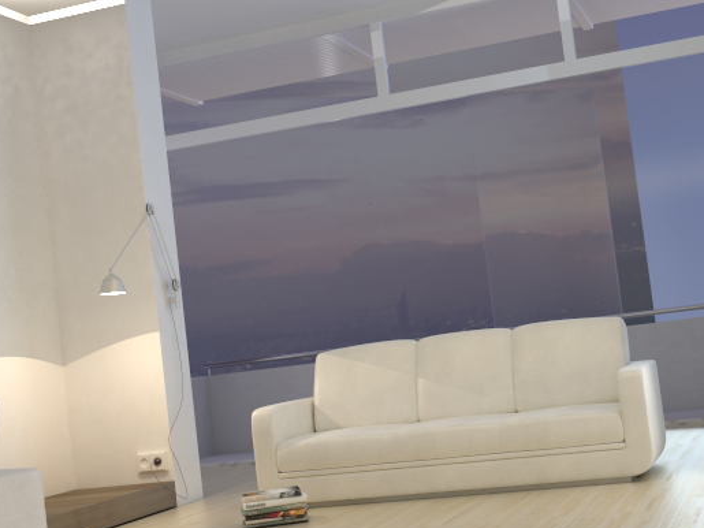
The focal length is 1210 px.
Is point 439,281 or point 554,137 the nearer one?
point 554,137

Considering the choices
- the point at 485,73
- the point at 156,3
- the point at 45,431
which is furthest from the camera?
the point at 485,73

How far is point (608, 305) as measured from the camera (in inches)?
363

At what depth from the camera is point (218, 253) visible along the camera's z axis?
564 inches

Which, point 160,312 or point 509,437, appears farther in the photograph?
point 160,312

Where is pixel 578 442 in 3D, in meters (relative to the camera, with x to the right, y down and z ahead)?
(1.15, 0.90, 6.10)

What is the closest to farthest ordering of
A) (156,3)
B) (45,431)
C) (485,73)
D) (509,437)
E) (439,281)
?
1. (509,437)
2. (45,431)
3. (156,3)
4. (439,281)
5. (485,73)

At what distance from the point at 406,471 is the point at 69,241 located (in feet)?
9.23

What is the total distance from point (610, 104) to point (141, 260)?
152 inches

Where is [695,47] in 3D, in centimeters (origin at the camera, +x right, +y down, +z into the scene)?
(258, -163, 903)

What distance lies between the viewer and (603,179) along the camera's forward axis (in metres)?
9.26

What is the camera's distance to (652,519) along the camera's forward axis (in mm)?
4841

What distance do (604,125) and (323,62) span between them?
118 inches

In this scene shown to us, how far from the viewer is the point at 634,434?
601 cm

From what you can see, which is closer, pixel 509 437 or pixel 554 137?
pixel 509 437

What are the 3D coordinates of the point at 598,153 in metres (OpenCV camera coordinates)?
(1.89, -0.85, 9.27)

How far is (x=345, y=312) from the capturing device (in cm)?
1478

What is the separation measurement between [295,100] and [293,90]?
19.4 inches

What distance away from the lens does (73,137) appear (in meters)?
7.83

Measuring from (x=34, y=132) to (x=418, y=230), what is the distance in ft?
26.0

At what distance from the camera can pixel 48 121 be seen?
25.9 ft

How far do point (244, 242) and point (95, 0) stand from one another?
682cm

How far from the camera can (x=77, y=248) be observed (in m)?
7.79
